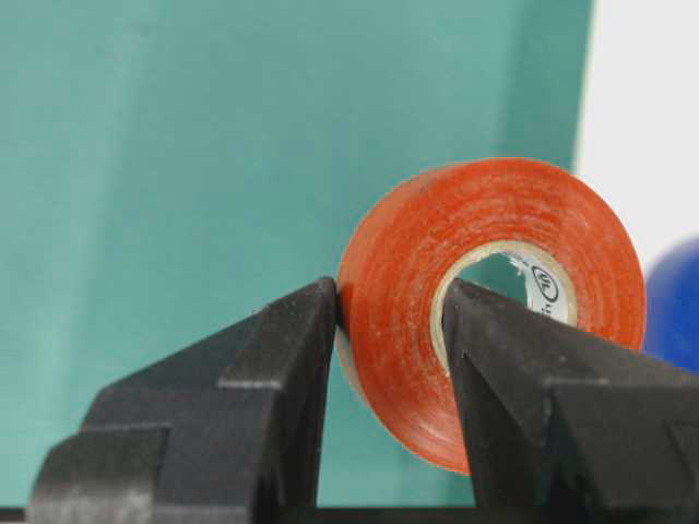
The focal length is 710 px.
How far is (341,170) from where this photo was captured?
0.23m

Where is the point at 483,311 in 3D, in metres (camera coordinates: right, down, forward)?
(0.024, 0.007, 0.121)

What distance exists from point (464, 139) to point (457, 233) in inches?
4.37

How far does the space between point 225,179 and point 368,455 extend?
9.9 cm

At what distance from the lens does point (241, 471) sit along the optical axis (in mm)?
78

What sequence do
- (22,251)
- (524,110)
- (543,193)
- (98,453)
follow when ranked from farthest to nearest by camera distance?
(524,110), (22,251), (543,193), (98,453)

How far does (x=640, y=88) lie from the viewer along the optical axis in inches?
10.21

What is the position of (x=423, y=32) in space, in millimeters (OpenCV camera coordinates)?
(27, -82, 242)

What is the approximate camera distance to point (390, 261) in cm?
13.8

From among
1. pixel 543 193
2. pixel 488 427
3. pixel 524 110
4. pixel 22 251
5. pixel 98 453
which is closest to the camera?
pixel 98 453

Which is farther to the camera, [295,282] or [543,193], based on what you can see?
[295,282]

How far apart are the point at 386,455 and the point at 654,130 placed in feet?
0.50

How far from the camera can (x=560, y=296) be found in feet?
0.49

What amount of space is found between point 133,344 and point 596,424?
6.45 inches

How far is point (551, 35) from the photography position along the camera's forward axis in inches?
9.94

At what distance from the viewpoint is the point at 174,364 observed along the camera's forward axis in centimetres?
9.6

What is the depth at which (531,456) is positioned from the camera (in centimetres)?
9.7

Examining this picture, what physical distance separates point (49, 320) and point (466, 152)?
0.14 metres

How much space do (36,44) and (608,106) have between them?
193mm

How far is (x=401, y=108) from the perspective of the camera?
0.24m

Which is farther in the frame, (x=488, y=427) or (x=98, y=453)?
(x=488, y=427)

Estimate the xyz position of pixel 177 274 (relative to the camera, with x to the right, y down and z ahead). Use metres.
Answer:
(-0.051, 0.001, 0.218)
